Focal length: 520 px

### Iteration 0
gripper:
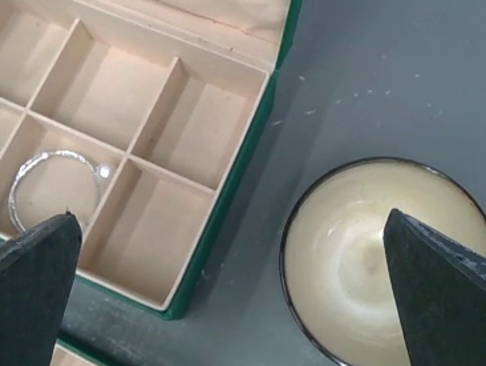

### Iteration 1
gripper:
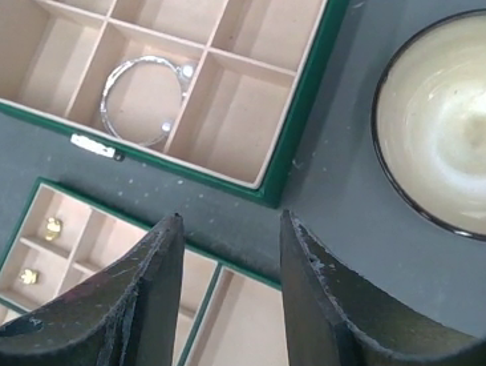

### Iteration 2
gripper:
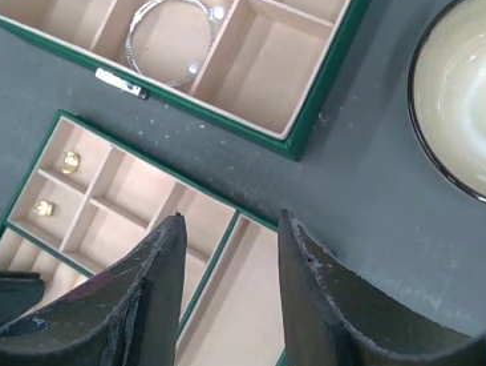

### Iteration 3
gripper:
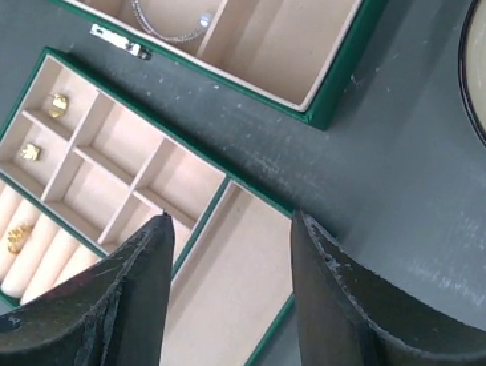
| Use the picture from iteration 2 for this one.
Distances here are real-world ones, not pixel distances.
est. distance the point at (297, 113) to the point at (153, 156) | 0.126 meters |
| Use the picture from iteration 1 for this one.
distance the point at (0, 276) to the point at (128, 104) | 0.151 meters |
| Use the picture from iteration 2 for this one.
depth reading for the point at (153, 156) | 0.370 meters |
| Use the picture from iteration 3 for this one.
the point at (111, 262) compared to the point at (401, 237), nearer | the point at (111, 262) |
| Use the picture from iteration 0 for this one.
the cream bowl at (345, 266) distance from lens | 0.357 meters |
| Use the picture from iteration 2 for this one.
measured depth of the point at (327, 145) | 0.348 meters |
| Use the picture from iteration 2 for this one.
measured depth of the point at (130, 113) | 0.377 meters |
